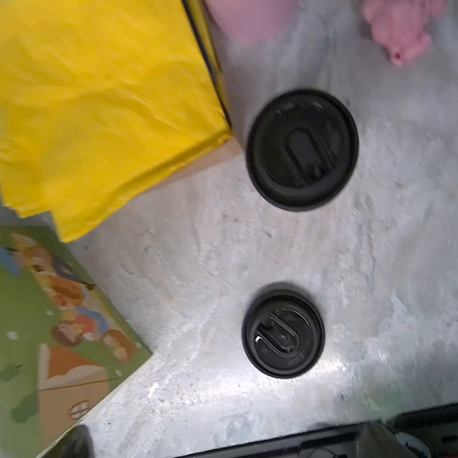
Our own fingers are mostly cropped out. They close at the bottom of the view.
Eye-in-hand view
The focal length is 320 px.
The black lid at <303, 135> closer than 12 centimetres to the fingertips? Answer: Nope
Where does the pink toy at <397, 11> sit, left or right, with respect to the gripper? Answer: right
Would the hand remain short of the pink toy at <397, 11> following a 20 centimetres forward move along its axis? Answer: Yep
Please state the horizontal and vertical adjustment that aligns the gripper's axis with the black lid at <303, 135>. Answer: 6.3 centimetres right / 6.0 centimetres up
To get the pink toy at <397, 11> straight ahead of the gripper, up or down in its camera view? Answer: up
